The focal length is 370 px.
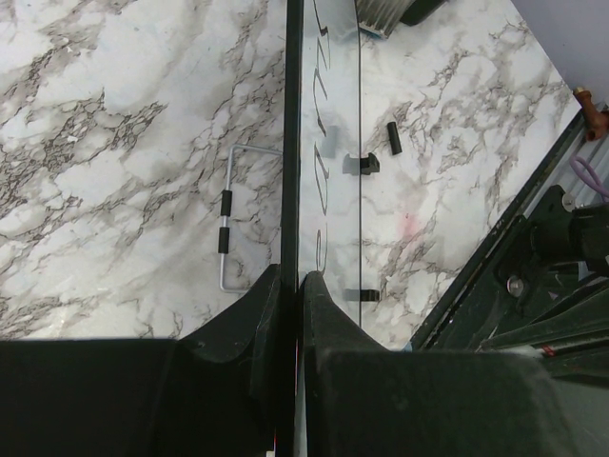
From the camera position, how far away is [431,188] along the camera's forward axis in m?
0.49

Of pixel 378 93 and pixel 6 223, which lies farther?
pixel 378 93

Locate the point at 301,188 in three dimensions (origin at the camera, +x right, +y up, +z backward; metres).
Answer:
(-0.002, 0.015, -0.129)

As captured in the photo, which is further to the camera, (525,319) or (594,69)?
(594,69)

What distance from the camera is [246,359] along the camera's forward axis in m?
0.07

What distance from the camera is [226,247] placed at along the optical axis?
37.7 cm

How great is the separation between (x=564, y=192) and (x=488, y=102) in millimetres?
189

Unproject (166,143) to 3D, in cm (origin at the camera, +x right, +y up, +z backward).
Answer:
(-13.9, 8.9, -36.9)

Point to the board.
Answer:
[328,143]

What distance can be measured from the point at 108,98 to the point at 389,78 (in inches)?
13.11

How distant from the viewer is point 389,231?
1.491 feet

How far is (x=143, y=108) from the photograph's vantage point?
1.195 ft

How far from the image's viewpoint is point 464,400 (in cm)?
3.2

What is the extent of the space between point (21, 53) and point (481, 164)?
545 mm

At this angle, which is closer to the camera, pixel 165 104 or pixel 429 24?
pixel 165 104

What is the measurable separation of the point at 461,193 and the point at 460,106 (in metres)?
0.13

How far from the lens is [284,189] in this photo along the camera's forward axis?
0.12 m

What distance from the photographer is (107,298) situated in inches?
13.10
